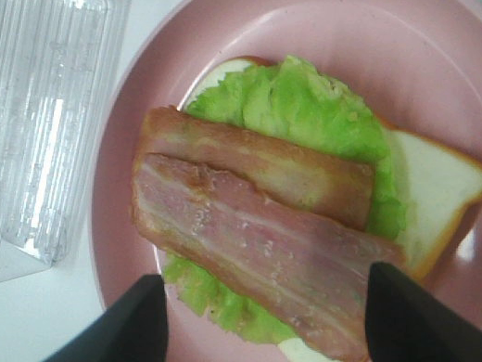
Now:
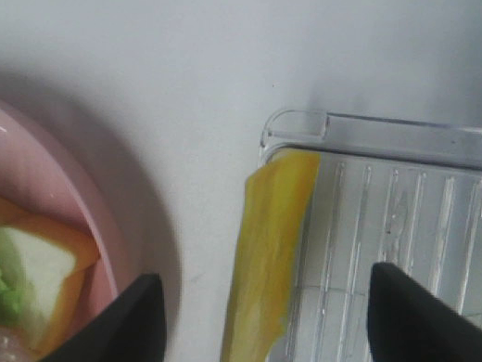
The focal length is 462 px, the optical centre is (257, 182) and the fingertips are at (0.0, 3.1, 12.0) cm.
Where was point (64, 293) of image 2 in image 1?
[455, 223]
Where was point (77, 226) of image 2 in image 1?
[474, 151]
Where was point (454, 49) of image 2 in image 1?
out of view
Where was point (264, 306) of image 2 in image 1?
out of view
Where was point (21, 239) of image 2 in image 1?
[415, 147]
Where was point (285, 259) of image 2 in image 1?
out of view
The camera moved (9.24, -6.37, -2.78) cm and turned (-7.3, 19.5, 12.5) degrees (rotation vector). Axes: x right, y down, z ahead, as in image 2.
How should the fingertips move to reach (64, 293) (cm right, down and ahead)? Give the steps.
Same point in image 1: (455, 223)
Lens distortion: small
With the camera's turn undone = (455, 223) rotated by (7.3, -19.5, -12.5) degrees = (286, 139)
Shift in x = 286 - 64 = 222 px
Pixels from centre = 286 - 257 = 29 px
Depth = (focal length * move right - pixels from centre * move ahead) / shift = (462 * 9.24 - 29 * (-2.78)) / 222 = (4268.88 - (-80.62)) / 222 = 4349.5 / 222 = 19.6 cm
Right of the camera = (x - centre x) * depth / focal length = (64 - 257) * 19.6 / 462 = -8.2 cm
Down from the camera = (y - centre y) * depth / focal length = (293 - 182) * 19.6 / 462 = 4.7 cm
Offset = (right, down, depth) - fingertips = (-8.2, 4.7, 19.6) - (0.0, 3.1, 12.0) = (-8.2, 1.6, 7.6) cm
Between the fingers? no
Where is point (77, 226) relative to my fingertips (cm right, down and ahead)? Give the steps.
Same point in image 1: (474, 151)
Lens distortion: small
With the camera's turn undone = (474, 151) rotated by (7.3, -19.5, -12.5) degrees = (289, 69)
Shift in x = 289 - 77 = 212 px
Pixels from centre = 289 - 257 = 32 px
Depth = (focal length * move right - pixels from centre * move ahead) / shift = (462 * 9.24 - 32 * (-2.78)) / 212 = (4268.88 - (-88.96)) / 212 = 4357.84 / 212 = 20.6 cm
Right of the camera = (x - centre x) * depth / focal length = (77 - 257) * 20.6 / 462 = -8.0 cm
Down from the camera = (y - centre y) * depth / focal length = (226 - 182) * 20.6 / 462 = 2.0 cm
Offset = (right, down, depth) - fingertips = (-8.0, 2.0, 20.6) - (0.0, 3.1, 12.0) = (-8.0, -1.1, 8.6) cm
Between the fingers? no
